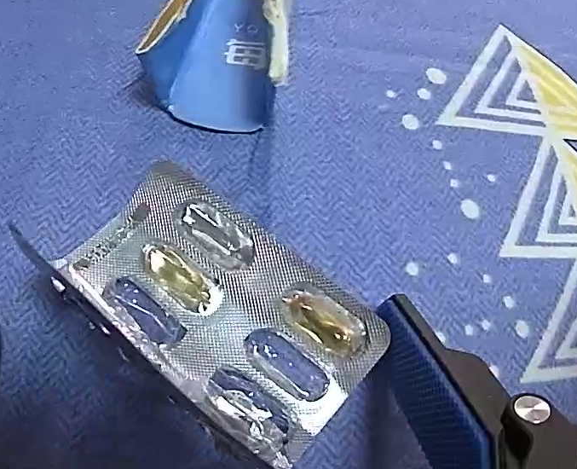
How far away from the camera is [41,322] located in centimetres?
11.4

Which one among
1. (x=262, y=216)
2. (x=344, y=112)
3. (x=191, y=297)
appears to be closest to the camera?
(x=191, y=297)

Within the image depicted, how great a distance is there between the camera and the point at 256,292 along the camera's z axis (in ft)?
0.39

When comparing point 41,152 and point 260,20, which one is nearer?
point 41,152

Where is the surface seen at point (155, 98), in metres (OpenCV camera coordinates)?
(-0.039, -0.040, 0.149)

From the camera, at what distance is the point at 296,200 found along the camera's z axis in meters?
0.14

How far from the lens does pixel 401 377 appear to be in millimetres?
108

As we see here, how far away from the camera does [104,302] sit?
11.1 centimetres

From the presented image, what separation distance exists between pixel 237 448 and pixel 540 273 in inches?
3.79

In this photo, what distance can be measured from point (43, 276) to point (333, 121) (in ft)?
0.30

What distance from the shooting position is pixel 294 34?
16.9 cm

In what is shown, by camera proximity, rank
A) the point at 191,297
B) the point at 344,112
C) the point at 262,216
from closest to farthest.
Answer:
the point at 191,297
the point at 262,216
the point at 344,112

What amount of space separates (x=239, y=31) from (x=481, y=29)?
97 mm

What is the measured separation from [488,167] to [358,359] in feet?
0.26

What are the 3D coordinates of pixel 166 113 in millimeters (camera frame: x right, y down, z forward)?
(-35, -35, 147)

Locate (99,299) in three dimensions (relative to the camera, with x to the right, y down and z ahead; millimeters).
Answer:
(-42, 15, 111)

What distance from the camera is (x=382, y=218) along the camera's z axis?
0.461ft

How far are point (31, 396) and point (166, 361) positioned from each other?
34 mm

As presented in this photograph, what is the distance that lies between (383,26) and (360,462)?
0.14 metres

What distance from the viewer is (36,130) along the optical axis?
13.9 centimetres

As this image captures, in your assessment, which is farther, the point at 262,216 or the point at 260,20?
the point at 260,20

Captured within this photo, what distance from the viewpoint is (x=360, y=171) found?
14.7cm

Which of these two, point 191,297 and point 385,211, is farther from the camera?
point 385,211
